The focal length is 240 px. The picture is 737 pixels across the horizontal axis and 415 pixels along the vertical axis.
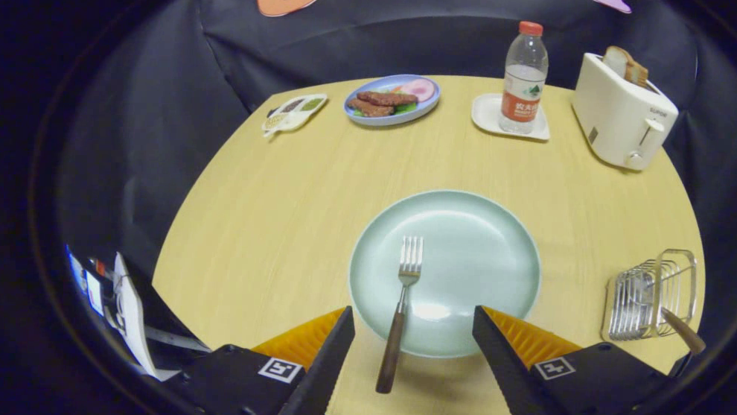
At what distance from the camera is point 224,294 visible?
32.5 cm

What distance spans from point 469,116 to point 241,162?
0.51 m

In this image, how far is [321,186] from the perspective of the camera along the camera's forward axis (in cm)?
38.3

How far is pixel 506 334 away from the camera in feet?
0.29

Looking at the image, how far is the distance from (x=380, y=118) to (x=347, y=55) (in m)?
0.45

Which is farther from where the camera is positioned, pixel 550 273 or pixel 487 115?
pixel 487 115

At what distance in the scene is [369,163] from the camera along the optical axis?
1.258ft

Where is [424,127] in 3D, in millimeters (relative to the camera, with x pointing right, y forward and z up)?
(96, 401, 167)

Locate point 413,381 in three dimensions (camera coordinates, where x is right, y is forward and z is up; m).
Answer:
(0.035, 0.188, -0.216)

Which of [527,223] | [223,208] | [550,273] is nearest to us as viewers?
[550,273]

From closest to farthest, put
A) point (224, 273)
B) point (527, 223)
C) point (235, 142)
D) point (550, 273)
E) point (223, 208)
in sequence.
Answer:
point (550, 273) < point (527, 223) < point (224, 273) < point (223, 208) < point (235, 142)

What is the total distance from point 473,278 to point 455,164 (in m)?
0.19

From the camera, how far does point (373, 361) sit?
0.707 feet

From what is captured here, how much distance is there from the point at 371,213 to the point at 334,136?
0.23 meters

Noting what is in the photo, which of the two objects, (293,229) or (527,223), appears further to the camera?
(293,229)

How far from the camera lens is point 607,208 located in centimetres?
21.1

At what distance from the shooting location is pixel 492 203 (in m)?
0.25

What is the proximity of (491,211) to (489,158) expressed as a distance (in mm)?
121

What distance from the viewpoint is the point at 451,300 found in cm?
22.5

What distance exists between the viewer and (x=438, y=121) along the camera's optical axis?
40.2cm

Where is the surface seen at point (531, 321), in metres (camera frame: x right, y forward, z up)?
(0.166, 0.184, -0.143)

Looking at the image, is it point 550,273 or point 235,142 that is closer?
point 550,273

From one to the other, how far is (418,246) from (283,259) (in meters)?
0.20
